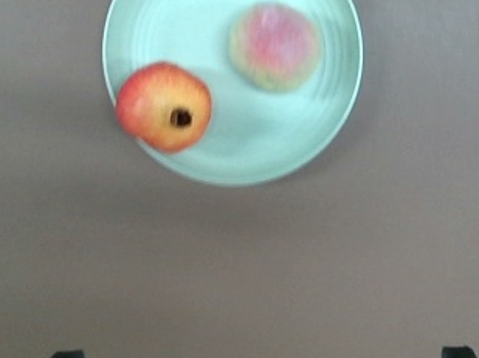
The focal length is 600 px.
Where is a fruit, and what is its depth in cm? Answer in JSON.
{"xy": [165, 103], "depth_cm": 47.1}
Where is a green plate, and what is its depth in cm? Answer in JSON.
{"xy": [179, 2], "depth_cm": 52.7}
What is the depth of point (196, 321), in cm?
57.6
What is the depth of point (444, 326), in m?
0.568
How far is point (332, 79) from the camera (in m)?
0.532
